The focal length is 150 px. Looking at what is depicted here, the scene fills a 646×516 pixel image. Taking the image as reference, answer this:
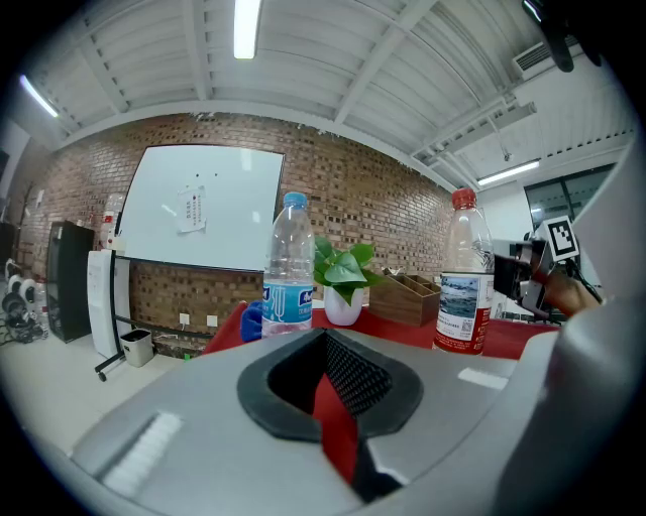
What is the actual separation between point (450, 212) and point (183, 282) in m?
4.05

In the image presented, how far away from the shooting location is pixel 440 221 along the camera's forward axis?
7.242 feet

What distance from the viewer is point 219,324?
3.522ft

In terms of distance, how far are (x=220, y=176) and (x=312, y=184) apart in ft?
2.74

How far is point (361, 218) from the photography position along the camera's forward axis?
1595 mm

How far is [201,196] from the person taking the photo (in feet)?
2.66

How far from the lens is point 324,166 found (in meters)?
1.48

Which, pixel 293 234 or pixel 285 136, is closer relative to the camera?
pixel 293 234

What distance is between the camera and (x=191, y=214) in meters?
0.79

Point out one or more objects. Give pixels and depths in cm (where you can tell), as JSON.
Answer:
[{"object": "red-capped bottle", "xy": [463, 282]}, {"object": "blue-capped bottle", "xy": [289, 267], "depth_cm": 17.5}]

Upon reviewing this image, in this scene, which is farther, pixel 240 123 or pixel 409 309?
pixel 240 123

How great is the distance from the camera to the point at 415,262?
186.2 centimetres

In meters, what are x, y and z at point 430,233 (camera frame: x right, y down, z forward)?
(1.656, -0.347, 2.049)

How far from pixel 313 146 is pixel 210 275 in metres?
1.63

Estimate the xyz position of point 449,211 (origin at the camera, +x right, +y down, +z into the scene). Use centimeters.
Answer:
(245.4, -86.8, 238.8)

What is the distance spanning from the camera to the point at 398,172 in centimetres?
189.5

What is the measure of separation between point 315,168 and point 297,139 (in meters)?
0.41

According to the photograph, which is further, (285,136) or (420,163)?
(420,163)
